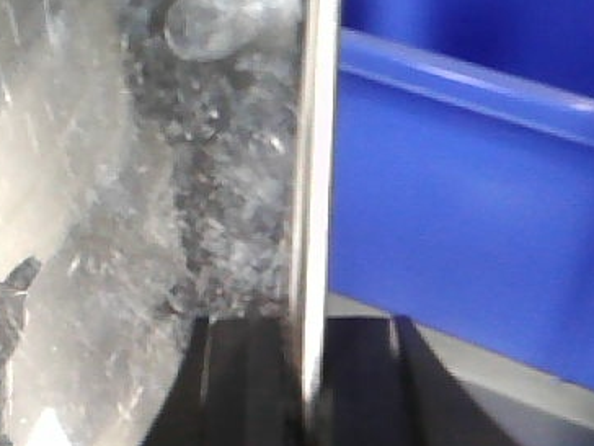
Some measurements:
<question>Need the closer of the spot at pixel column 294, row 370 and the silver tray located at column 62, row 115 to the camera.</question>
<answer>spot at pixel column 294, row 370</answer>
<question>Need the closer of the spot at pixel column 33, row 440 and the spot at pixel column 588, row 391 to the camera.</question>
<answer>spot at pixel column 33, row 440</answer>
<question>Need the closer of the spot at pixel column 496, row 28 and the spot at pixel column 216, row 43 to the camera.</question>
<answer>spot at pixel column 216, row 43</answer>
